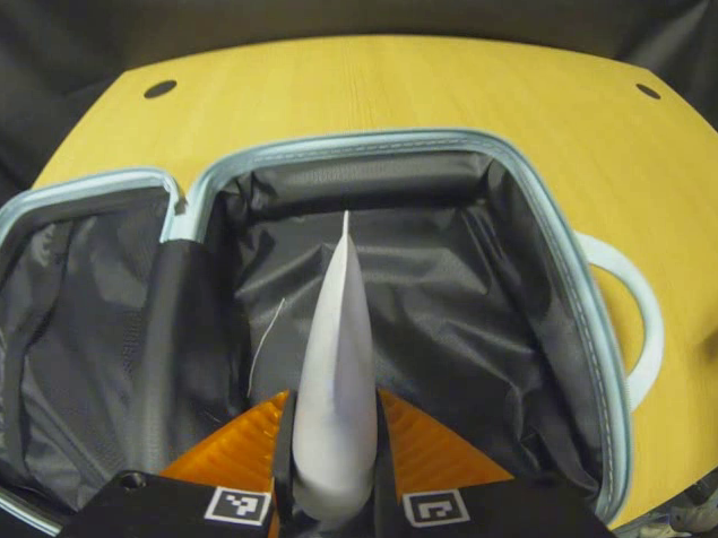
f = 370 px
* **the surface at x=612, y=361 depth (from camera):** 150 mm
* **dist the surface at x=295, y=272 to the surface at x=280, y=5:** 503 mm
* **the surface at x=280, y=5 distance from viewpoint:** 411 mm
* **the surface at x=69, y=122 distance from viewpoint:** 507 mm
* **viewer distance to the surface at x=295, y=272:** 244 mm
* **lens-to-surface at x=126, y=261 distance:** 220 mm
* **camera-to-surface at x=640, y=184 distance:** 320 mm
